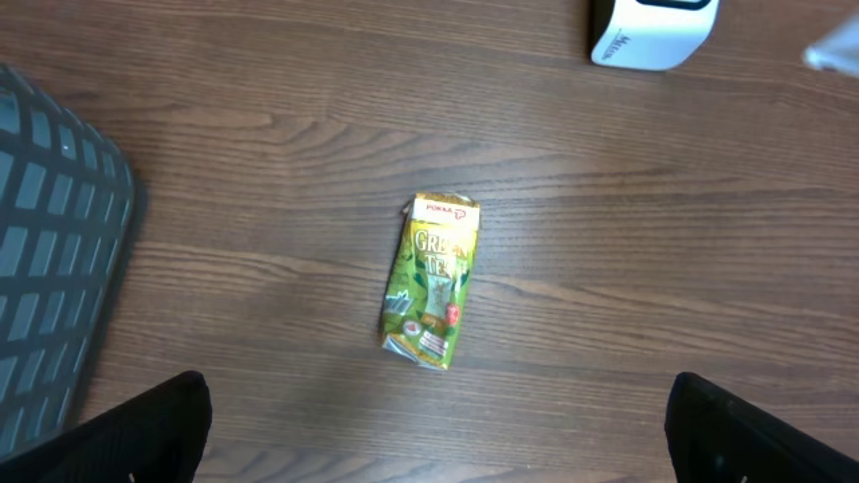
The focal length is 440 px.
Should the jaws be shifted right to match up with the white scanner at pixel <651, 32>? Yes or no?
yes
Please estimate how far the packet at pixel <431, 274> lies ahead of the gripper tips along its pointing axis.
Roughly 22.3 centimeters ahead of the tips.
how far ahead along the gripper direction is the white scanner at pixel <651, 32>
About 33.6 centimeters.
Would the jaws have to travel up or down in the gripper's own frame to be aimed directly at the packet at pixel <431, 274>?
You'd move down.
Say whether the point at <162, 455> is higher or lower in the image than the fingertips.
In the image, the point at <162, 455> appears lower than the fingertips.
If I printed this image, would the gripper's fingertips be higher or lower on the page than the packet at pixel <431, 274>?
In the image, the gripper's fingertips appear lower than the packet at pixel <431, 274>.
